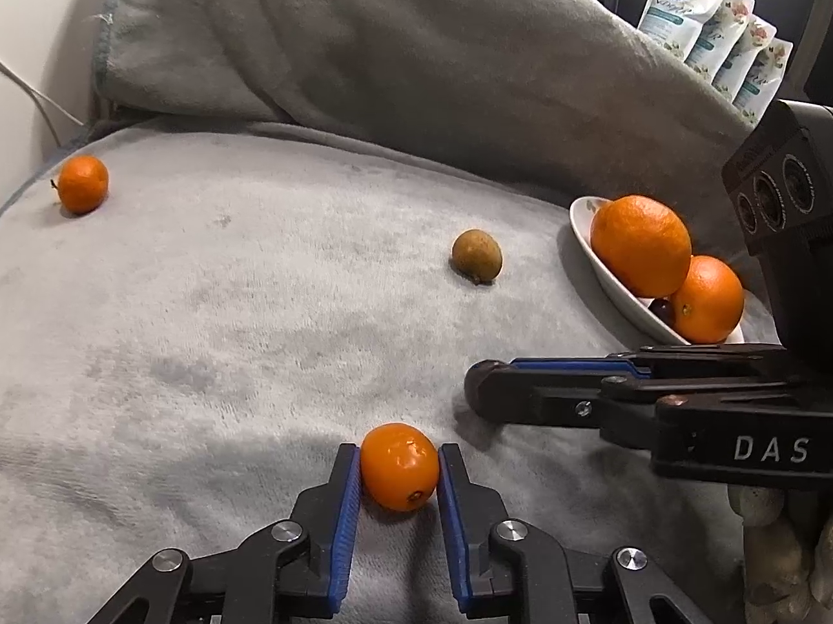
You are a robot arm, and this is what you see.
Input: Would you say the small orange mandarin located at 399,475 or the grey cushion located at 407,54 is farther from the camera? Return JSON.
Output: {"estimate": "grey cushion"}
Input: I'm about to grab the brown kiwi-like fruit located at 476,255. How wide is it, in cm? Round it. Return JSON.
Output: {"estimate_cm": 3}
Input: Judging from the image, how far is the small orange mandarin located at 399,475 from the brown kiwi-like fruit located at 476,255, in cm? Round it. Return JSON.
Output: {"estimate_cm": 14}
